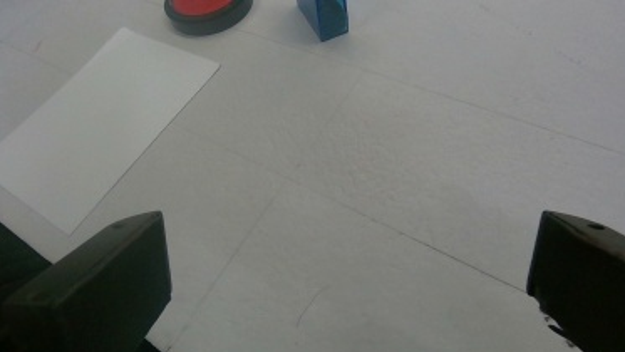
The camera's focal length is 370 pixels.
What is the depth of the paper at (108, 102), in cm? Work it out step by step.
Physical size ≈ 14.6 cm
Endpoints: (22, 200), (162, 43)
Apparent size = √((162 - 22)² + (200 - 43)²) = 210 px
Depth = focal length · physical size / apparent size = 370 · 14.6 / 210 = 25.7 cm
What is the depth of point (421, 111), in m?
0.214
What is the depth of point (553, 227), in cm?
8.3
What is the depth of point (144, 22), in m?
0.295
